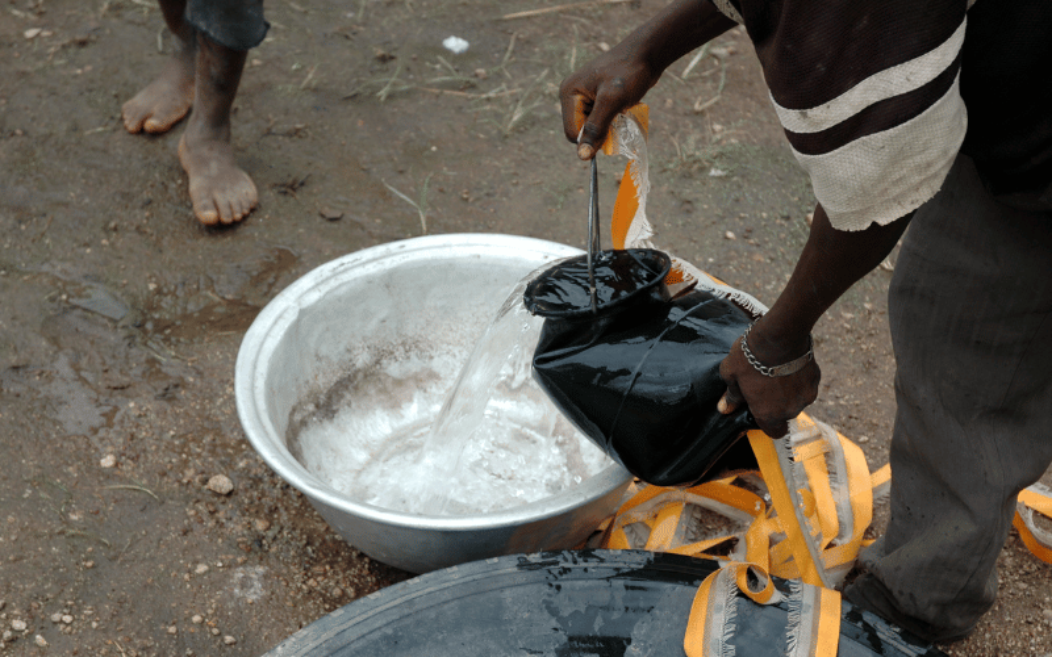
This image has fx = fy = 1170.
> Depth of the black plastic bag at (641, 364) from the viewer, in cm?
approx. 131 centimetres
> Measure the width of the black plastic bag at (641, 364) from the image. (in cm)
approx. 22 centimetres
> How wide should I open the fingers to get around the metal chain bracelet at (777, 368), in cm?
approx. 7 centimetres
